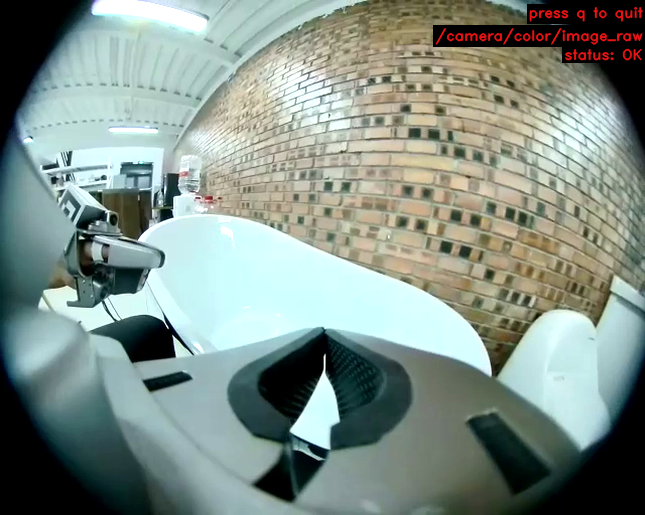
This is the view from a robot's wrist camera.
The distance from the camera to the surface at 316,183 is 0.694 m.
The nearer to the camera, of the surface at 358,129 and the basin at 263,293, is the surface at 358,129.
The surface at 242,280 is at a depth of 0.809 m.
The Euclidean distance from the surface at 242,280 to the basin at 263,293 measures 0.148 m.
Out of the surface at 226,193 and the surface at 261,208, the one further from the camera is the surface at 226,193.
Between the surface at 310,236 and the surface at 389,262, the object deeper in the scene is the surface at 310,236.
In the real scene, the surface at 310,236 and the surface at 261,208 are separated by 0.441 m, point to point.
